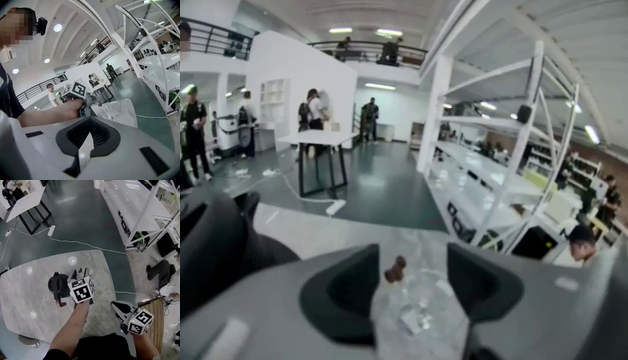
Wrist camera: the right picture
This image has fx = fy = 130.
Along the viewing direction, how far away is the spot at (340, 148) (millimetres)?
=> about 1620 mm
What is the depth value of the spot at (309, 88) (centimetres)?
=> about 262.1 cm
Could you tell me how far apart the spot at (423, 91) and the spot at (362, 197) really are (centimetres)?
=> about 535.9 cm
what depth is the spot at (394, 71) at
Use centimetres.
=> about 378.7 cm
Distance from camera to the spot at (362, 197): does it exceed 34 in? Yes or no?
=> yes
